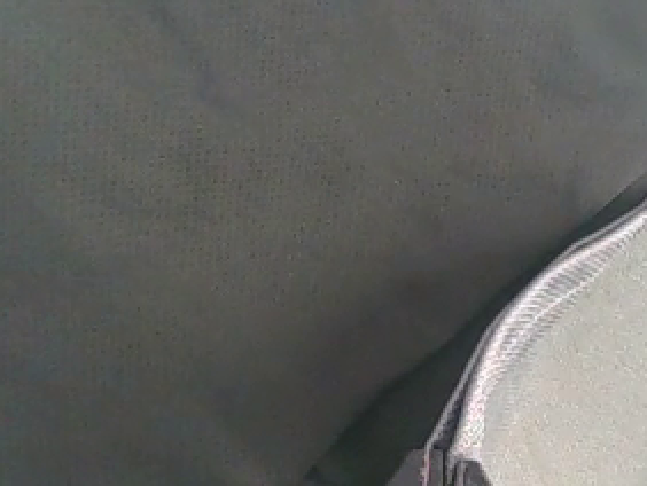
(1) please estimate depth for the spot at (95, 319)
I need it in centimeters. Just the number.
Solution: 18.8
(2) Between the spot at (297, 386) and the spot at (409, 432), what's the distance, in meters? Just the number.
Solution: 0.036
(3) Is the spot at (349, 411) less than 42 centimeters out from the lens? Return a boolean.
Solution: true
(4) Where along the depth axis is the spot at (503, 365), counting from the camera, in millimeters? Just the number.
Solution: 232
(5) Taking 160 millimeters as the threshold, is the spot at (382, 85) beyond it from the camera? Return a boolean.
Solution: true
